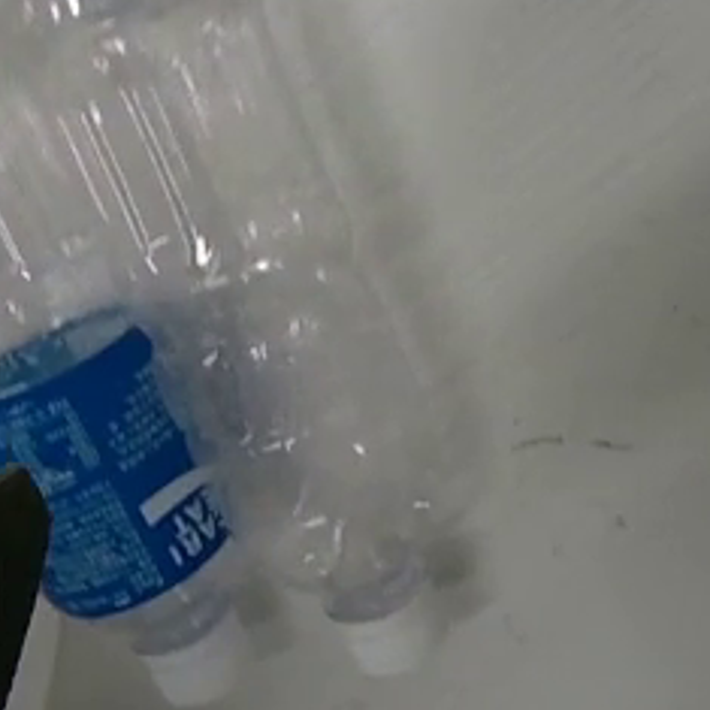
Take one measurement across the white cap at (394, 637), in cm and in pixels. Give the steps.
Physical size: about 3.0 cm
Edges: (351, 654), (438, 620)
Size in pixels = sqrt((438 - 351)^2 + (654 - 620)^2) = 93 px
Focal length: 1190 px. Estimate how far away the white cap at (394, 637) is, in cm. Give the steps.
Depth = focal length * physical size / size in pixels = 1190 * 3.0 / 93 = 38.4 cm
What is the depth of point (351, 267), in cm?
34.3
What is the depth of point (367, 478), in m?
0.366
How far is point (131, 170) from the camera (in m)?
0.341
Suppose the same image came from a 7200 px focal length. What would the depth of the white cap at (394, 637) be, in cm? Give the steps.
Depth = focal length * physical size / size in pixels = 7200 * 3.0 / 93 = 232.3 cm
